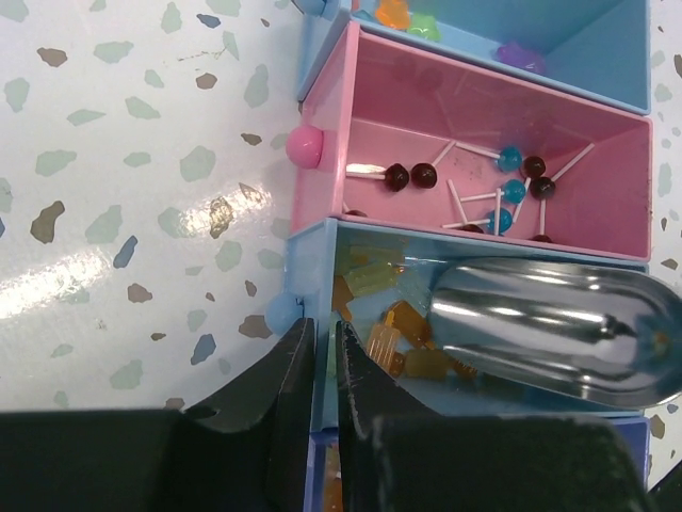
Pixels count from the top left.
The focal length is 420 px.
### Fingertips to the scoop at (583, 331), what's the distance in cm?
11.2 centimetres.

